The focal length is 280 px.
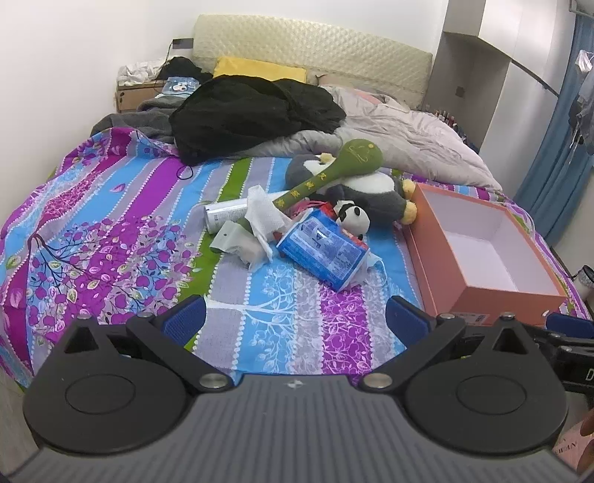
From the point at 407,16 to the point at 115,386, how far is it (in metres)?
2.398

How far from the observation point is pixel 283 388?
5.7cm

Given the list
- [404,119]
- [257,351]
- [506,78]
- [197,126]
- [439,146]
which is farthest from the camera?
[506,78]

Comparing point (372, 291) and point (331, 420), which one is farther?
point (372, 291)

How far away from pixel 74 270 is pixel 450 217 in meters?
0.851

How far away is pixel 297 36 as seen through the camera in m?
1.615

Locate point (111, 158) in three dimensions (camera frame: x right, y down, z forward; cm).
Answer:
(-57.8, -23.2, 70.7)

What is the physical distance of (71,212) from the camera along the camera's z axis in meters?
0.478

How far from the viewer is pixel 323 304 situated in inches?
17.55

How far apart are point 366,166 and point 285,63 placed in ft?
5.167

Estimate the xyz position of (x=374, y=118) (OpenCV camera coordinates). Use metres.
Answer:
(0.359, -0.535, 1.185)

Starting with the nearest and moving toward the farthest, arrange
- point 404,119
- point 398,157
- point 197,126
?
point 197,126 < point 398,157 < point 404,119

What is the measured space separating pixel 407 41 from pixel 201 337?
2.297 m

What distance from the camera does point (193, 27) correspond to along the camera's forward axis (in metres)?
1.544

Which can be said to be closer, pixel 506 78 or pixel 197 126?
pixel 197 126

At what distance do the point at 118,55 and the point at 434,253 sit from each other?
2.036 m

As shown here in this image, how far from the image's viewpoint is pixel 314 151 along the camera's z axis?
79.6cm

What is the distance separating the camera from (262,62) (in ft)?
5.480

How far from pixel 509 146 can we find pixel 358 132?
5.867 feet

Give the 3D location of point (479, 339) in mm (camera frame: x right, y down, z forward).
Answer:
(63, 37, 76)

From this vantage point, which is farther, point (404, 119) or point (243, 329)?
point (404, 119)

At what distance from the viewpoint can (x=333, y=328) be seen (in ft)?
1.329

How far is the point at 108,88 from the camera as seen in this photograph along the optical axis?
1.328 metres
